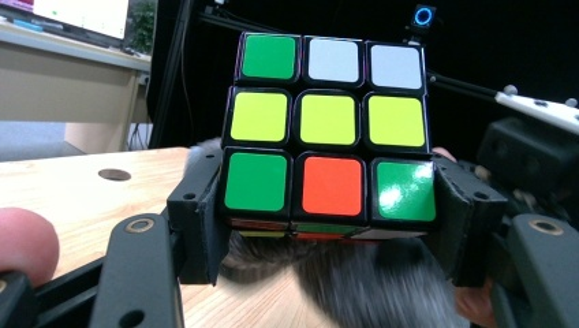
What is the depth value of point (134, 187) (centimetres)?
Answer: 46.8 cm
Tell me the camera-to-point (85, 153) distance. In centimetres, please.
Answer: 187.6 cm
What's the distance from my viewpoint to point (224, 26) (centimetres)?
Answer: 142.8 cm
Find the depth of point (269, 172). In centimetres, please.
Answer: 7.6 cm
